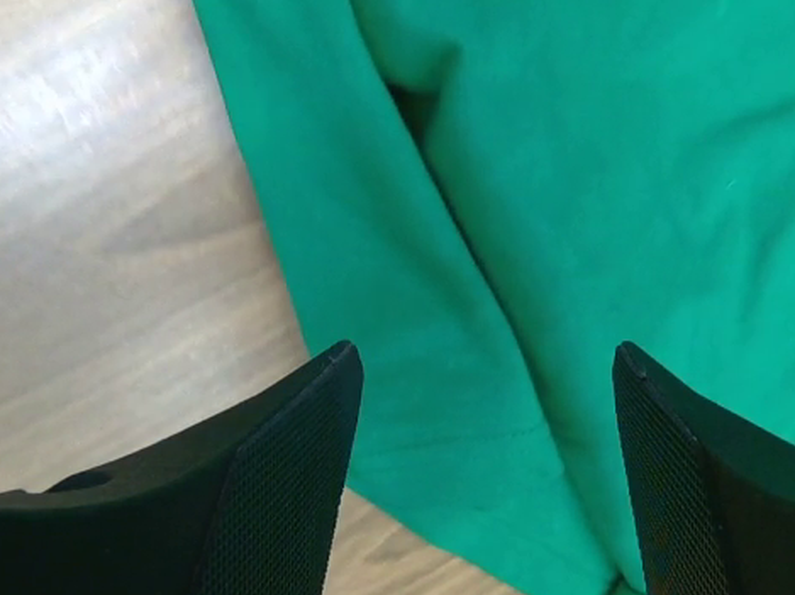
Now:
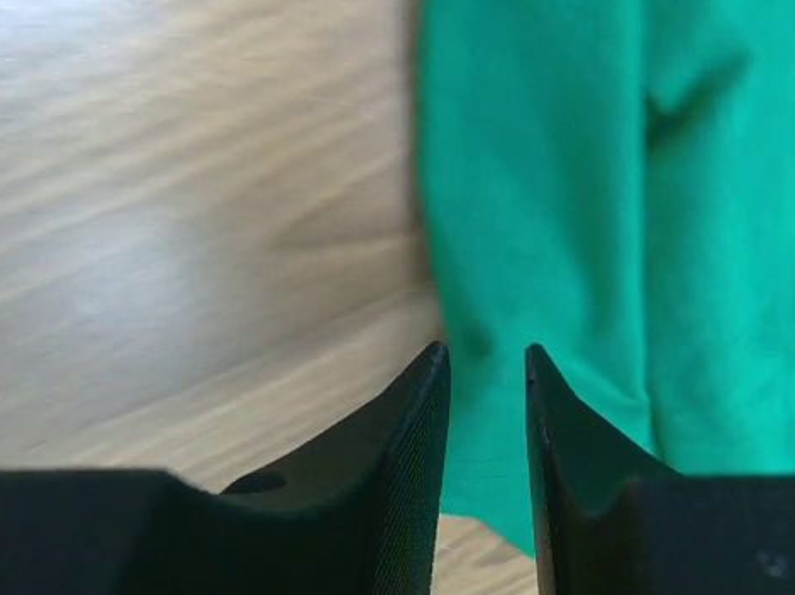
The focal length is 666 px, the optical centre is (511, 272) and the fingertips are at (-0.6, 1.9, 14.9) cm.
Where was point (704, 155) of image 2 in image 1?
[469, 132]
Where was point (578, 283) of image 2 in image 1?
[408, 270]
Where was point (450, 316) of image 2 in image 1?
[296, 300]
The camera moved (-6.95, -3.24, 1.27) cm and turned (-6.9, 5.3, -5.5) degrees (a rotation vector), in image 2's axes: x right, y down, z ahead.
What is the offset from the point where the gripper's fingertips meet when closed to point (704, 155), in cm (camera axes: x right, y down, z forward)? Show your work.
Same point in image 1: (469, 132)
Lens distortion: small
Corrected for the turn = (469, 132) rotated by (6.9, -5.3, 5.5) degrees = (422, 37)
Disparity in x = 422 - 704 = -282 px
Pixels from centre = 422 - 511 = -89 px
Depth = (focal length * move right - pixels from centre * move ahead) / disparity = (666 * (-6.95) - (-89) * 1.27) / (-282) = (-4628.7 - (-113.03)) / (-282) = -4515.67 / (-282) = 16.0 cm
Right of the camera = (x - centre x) * depth / focal length = (704 - 511) * 16.0 / 666 = 4.6 cm
Down from the camera = (y - centre y) * depth / focal length = (155 - 272) * 16.0 / 666 = -2.8 cm
Offset = (right, down, depth) - fingertips = (4.6, -2.8, 16.0) - (-0.6, 1.9, 14.9) = (5.2, -4.7, 1.1) cm
If I closed now, would that point be between the fingertips? no
